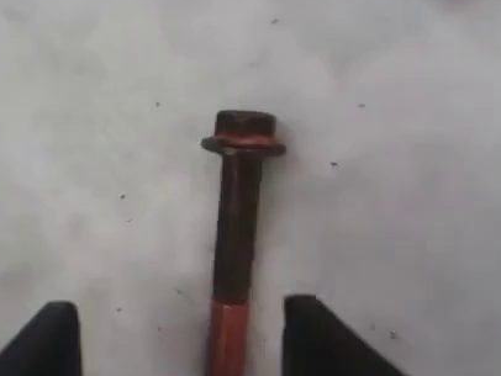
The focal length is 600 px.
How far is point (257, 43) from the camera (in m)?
0.157
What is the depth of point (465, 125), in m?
0.155
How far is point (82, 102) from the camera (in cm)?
16.1
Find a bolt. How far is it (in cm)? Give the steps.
Position in the image: (237, 257)
Edge pixels: (244, 111), (245, 375)
Apparent span = √((245 - 244)² + (375 - 111)²) = 264 px
Actual span ≈ 7.1 cm
Depth = focal length · actual span / apparent span = 600 · 7.1 / 264 = 16.1 cm
